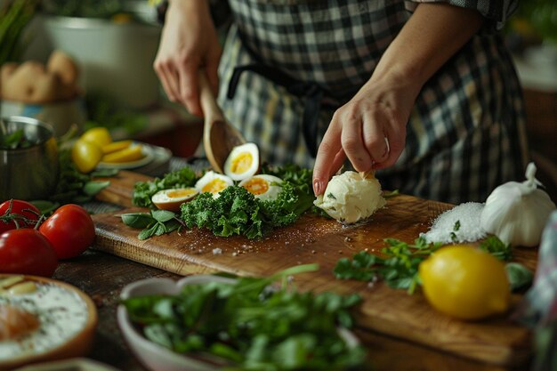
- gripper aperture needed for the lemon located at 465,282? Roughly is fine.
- Approximately 2 in.
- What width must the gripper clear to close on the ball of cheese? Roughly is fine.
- Something like 3 in.
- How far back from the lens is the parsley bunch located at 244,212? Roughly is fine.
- The parsley bunch located at 244,212 sits about 41 in away.
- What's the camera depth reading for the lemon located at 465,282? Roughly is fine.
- 33 in, roughly.
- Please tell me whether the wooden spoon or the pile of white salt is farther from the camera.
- The wooden spoon.
